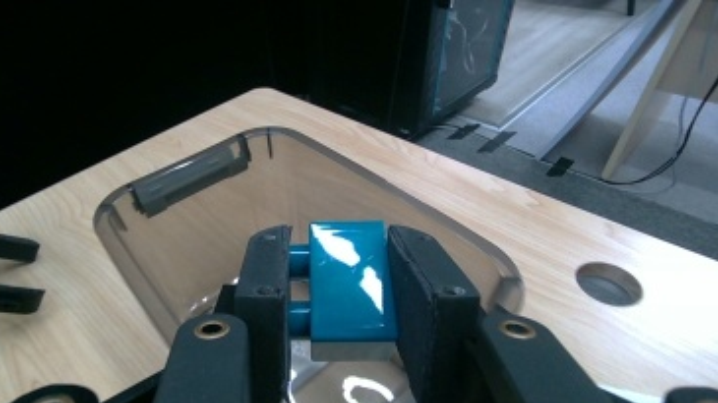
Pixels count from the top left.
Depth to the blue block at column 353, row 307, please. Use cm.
9.2 cm.

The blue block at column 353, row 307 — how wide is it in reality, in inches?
0.7 in.

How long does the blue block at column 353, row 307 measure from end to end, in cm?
3.3 cm.

